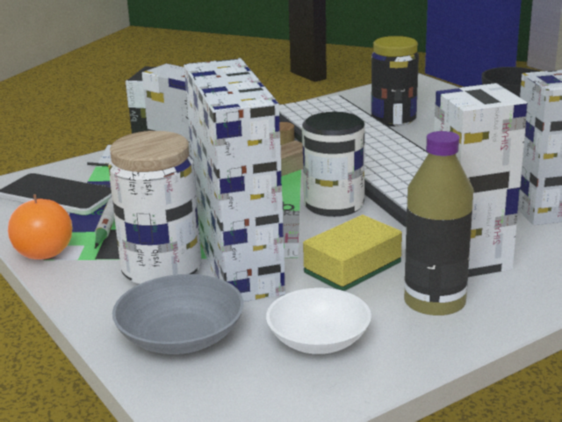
**Question:** Along the viewing direction, how far away is the bowl seen at (318, 319)?
A: 42 cm
B: 9 cm
C: 87 cm
D: 20 cm
**Answer:** C

**Question:** Along the viewing direction, how far away is the marker seen at (104, 223)?
A: 211 cm
B: 52 cm
C: 105 cm
**Answer:** C

**Question:** Along the viewing direction, how far away is the can seen at (334, 163)?
A: 222 cm
B: 105 cm
**Answer:** B

**Question:** Along the viewing direction, how far away is pixel (471, 177)?
A: 58 cm
B: 90 cm
**Answer:** B

**Question:** Along the viewing direction, how far away is the box seen at (237, 176)?
A: 54 cm
B: 86 cm
**Answer:** B

**Question:** Along the viewing direction, how far away is pixel (370, 57)?
A: 704 cm
B: 273 cm
C: 438 cm
**Answer:** C

**Question:** Which sits closer to the camera, pixel (464, 354) or pixel (331, 6), in this frame?
A: pixel (331, 6)
B: pixel (464, 354)
**Answer:** B

**Question:** the camera and pixel (226, 190) more than 200 cm apart?
A: Yes
B: No
**Answer:** B

